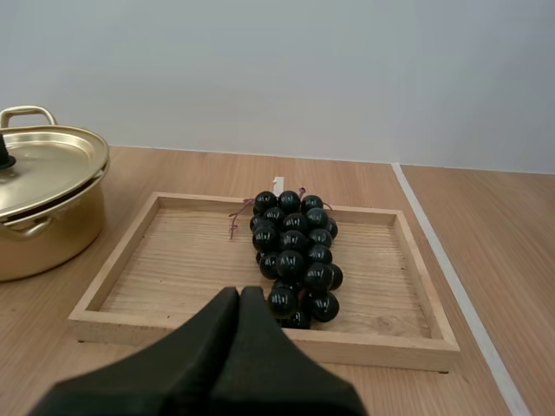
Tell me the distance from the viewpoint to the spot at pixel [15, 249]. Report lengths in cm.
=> About 24.9cm.
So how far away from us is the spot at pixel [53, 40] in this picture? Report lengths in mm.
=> 405mm from the camera.
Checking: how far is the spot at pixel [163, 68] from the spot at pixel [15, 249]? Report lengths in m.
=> 0.274m or so.
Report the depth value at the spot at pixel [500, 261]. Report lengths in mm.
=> 326mm.
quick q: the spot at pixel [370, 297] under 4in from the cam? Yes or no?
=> no
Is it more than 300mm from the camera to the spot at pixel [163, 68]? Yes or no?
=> yes
